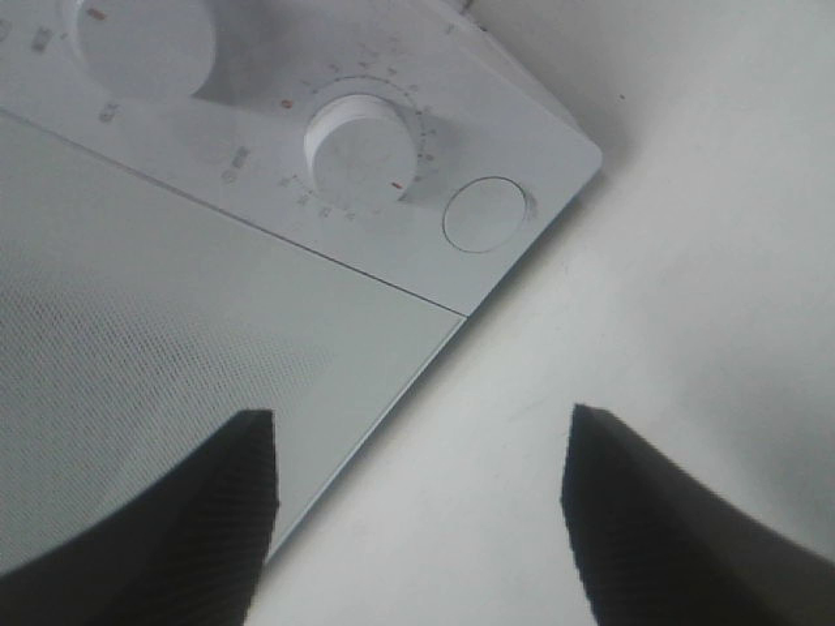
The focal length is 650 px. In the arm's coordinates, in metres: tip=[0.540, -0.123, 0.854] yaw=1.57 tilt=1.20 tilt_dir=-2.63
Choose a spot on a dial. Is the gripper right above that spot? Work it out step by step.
Dial: pixel (146, 48)
Going straight down, the gripper lands at: (741, 546)
Gap right in the image ≈ -0.046 m
Gap up in the image ≈ 0.117 m
Image right, in the arm's axes = (cos(yaw), sin(yaw)) = (cos(1.57), sin(1.57)) = (0.001, 1.000)
Image up, in the arm's axes = (-sin(yaw), cos(yaw)) = (-1.000, 0.001)
Move = gap right · image right + gap up · image up = -0.046 · (0.001, 1.000) + 0.117 · (-1.000, 0.001) = (-0.117, -0.046) m
New position = tip + move = (0.540, -0.123) + (-0.117, -0.046) = (0.423, -0.169) m
Distance to move = √((-0.117)² + (-0.046)²) = 0.126 m
Lined up (within 0.02 m)? 0.126 ≥ 0.02, so no
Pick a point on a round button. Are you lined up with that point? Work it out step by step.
Round button: pixel (485, 214)
Going straight down, the gripper lands at: (741, 546)
Gap right in the image ≈ -0.047 m
Gap up in the image ≈ 0.129 m
Image right, in the arm's axes = (cos(yaw), sin(yaw)) = (cos(1.57), sin(1.57)) = (0.001, 1.000)
Image up, in the arm's axes = (-sin(yaw), cos(yaw)) = (-1.000, 0.001)
Move = gap right · image right + gap up · image up = -0.047 · (0.001, 1.000) + 0.129 · (-1.000, 0.001) = (-0.129, -0.047) m
New position = tip + move = (0.540, -0.123) + (-0.129, -0.047) = (0.411, -0.170) m
Distance to move = √((-0.129)² + (-0.047)²) = 0.137 m
Lined up (within 0.02 m)? 0.137 ≥ 0.02, so no
